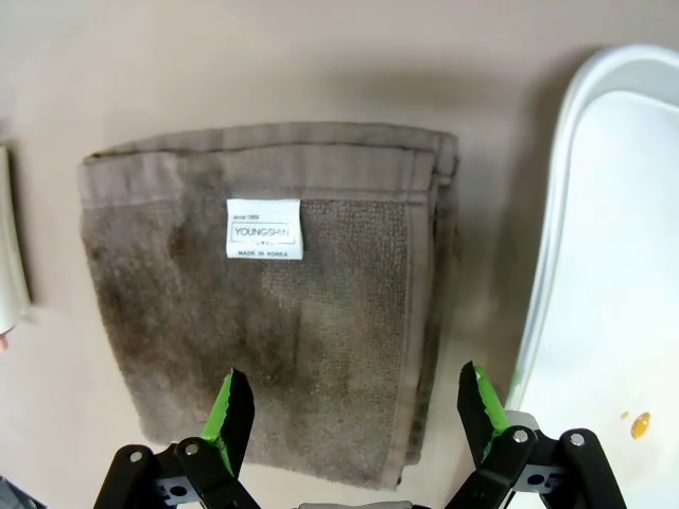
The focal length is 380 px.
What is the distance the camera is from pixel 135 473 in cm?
8.1

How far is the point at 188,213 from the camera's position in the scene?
0.15 meters

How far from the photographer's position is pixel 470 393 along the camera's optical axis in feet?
0.39

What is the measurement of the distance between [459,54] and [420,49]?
0.050 feet

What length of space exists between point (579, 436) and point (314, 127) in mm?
135

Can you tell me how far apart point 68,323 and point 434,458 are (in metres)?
0.23

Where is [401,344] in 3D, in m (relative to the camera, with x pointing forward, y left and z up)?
(0.152, -0.025, -0.032)

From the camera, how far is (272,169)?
0.14m

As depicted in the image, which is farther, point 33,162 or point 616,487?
point 33,162

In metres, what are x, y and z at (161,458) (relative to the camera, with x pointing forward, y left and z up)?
(0.094, 0.051, -0.056)

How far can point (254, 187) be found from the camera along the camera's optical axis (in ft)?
0.46

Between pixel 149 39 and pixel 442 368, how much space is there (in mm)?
203

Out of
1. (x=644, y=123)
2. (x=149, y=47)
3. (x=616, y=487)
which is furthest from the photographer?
(x=149, y=47)

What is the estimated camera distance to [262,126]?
0.15m

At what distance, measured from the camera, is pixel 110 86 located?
15.0cm

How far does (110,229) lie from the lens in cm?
15.3

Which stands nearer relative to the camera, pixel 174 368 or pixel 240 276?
pixel 240 276

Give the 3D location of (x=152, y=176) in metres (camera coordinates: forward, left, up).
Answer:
(0.144, 0.077, 0.036)

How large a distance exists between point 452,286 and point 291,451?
0.381 feet

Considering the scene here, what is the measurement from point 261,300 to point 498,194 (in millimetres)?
104

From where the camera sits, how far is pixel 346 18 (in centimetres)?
12.9

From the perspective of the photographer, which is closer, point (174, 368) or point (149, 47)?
point (149, 47)

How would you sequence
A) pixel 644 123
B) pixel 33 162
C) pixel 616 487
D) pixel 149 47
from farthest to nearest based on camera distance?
pixel 33 162, pixel 149 47, pixel 644 123, pixel 616 487
